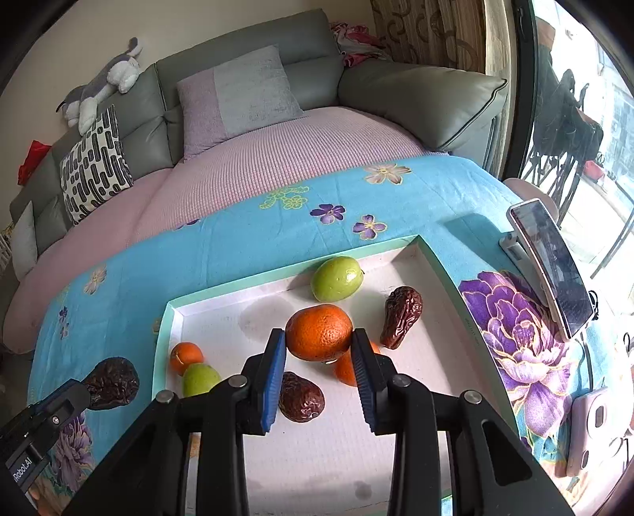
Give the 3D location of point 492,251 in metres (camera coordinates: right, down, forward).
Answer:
(0.213, -0.027, 0.235)

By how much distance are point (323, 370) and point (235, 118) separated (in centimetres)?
72.6

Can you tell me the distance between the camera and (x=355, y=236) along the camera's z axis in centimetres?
29.1

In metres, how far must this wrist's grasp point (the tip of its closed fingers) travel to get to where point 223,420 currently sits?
0.076

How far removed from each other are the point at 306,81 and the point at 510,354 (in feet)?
3.239

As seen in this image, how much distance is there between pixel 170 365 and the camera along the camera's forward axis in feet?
0.692

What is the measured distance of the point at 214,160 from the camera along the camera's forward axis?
0.545 meters

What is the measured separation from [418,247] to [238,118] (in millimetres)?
663

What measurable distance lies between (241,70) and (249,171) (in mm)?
489

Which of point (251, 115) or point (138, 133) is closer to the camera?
point (251, 115)

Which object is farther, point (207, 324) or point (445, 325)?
point (207, 324)

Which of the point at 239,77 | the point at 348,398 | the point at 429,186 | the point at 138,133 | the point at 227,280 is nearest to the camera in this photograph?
the point at 348,398

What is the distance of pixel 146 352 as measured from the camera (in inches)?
9.42

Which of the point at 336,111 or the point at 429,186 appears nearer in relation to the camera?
the point at 429,186

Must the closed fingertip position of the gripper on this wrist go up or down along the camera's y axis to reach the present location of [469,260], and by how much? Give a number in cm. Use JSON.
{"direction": "up", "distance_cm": 5.0}

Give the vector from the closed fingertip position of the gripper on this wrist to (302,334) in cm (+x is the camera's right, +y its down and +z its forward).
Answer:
(-0.7, -0.7, -1.5)

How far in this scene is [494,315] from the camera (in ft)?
0.614

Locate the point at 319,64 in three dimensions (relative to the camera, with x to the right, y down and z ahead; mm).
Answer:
(15, -822, 696)

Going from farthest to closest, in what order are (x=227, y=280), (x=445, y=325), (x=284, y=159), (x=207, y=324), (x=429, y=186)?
(x=284, y=159) → (x=429, y=186) → (x=227, y=280) → (x=207, y=324) → (x=445, y=325)

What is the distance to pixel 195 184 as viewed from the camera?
0.488 meters

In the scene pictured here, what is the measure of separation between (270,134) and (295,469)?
688 mm

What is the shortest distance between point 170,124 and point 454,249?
1059 millimetres

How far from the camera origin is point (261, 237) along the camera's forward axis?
0.320m

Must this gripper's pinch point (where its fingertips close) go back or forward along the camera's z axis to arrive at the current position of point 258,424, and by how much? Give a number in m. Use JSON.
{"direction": "back", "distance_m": 0.063}

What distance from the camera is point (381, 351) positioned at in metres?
0.198

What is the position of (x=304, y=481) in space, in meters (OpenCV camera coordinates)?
(-0.009, 0.163, 0.139)

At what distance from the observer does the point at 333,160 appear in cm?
43.7
